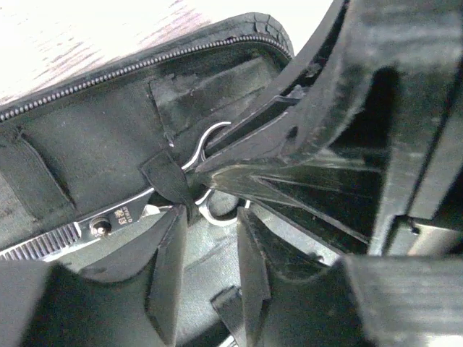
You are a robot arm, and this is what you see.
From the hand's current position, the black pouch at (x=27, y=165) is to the left.
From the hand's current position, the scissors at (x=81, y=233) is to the left.
